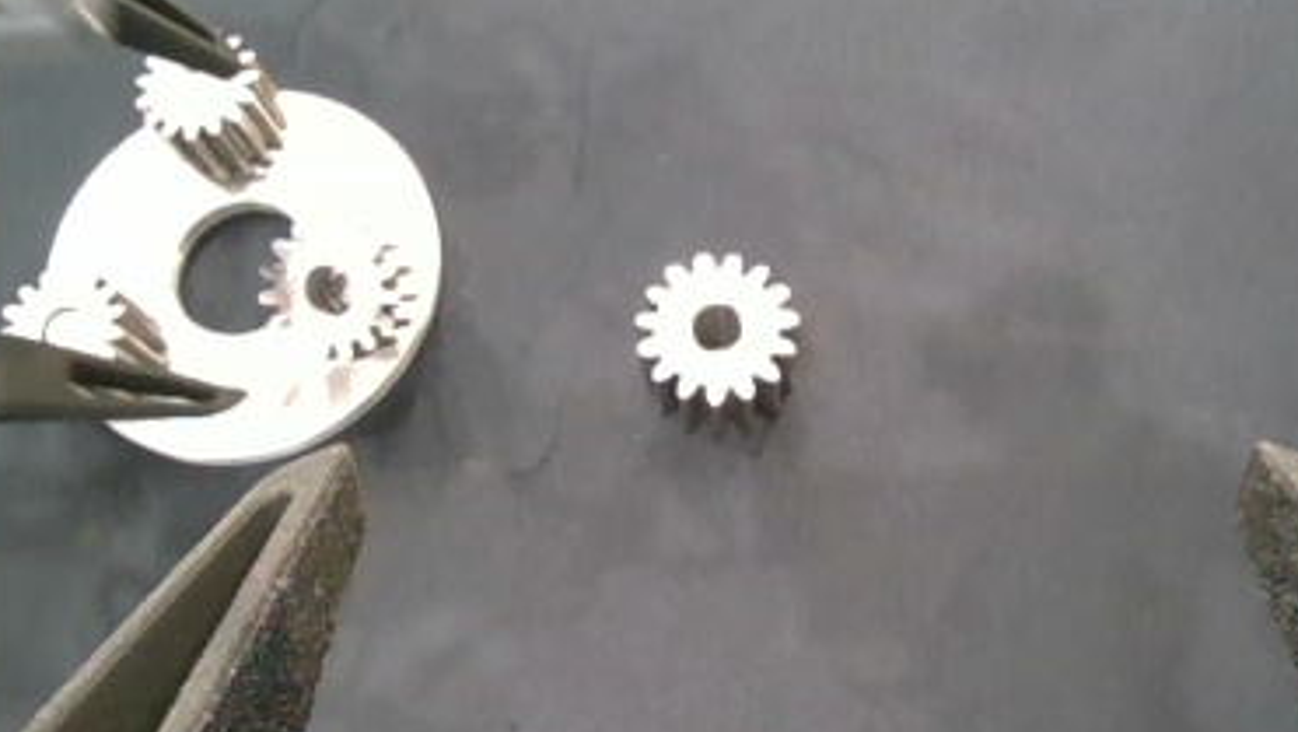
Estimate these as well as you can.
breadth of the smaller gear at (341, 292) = 5.3 centimeters.
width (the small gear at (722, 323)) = 4.6 centimeters.
